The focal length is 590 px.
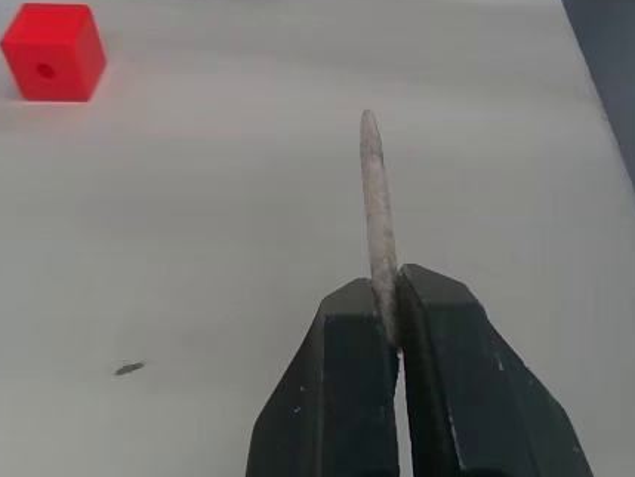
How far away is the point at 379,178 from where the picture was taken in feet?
0.408

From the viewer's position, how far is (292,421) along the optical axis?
2.57 inches

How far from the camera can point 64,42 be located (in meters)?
0.221

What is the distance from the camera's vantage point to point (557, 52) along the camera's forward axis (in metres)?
0.271

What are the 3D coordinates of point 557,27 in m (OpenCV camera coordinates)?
(0.120, -0.105, 0.285)

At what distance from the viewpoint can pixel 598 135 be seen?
230 mm

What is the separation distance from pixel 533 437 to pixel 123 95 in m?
0.234

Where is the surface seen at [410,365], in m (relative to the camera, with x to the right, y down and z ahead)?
(0.012, 0.017, 0.076)

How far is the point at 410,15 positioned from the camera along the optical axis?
0.292m

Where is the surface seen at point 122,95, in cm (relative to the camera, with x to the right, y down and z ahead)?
(-8.4, -6.1, 25.2)

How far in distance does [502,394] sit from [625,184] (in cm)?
17.9

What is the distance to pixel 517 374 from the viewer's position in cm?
6.7

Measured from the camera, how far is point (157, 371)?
0.544ft

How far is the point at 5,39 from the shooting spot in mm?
222
